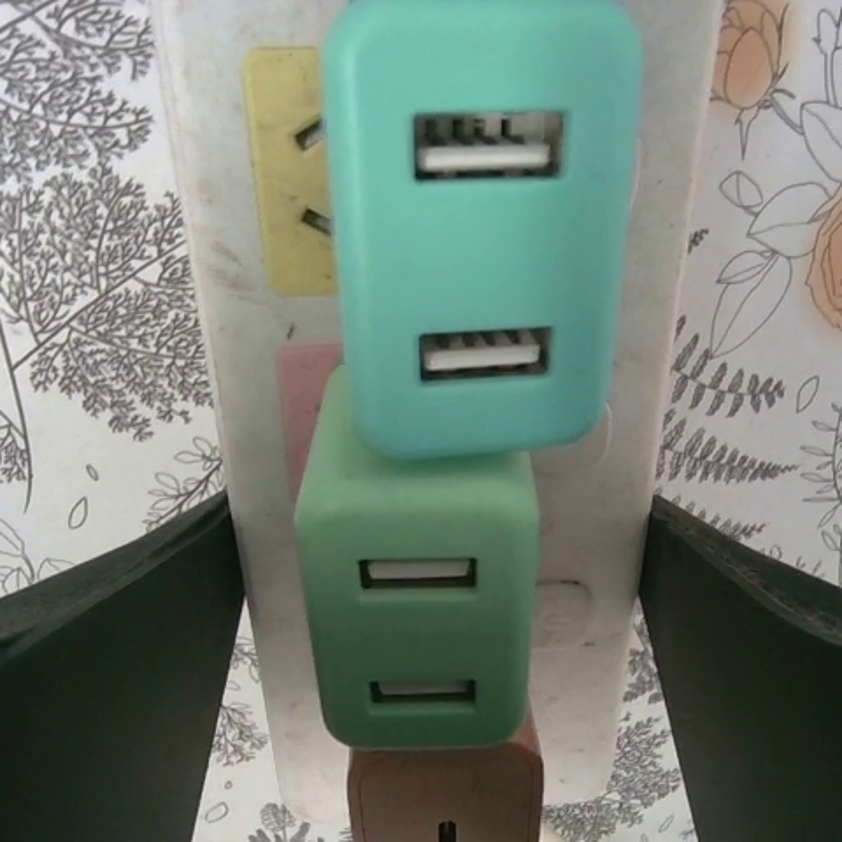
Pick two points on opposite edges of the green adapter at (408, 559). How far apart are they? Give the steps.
Actual size ≈ 2.6 cm
Endpoints: (300, 559), (535, 559)
Apparent size = 535 - 300 = 235 px
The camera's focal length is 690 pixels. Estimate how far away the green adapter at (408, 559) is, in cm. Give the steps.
Distance = focal length * actual size / apparent size = 690 * 2.6 / 235 = 7.6 cm
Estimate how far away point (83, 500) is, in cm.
15.0
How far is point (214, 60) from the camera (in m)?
0.090
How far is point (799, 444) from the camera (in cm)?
16.9
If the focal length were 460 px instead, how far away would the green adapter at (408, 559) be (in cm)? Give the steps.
Distance = focal length * actual size / apparent size = 460 * 2.6 / 235 = 5.1 cm
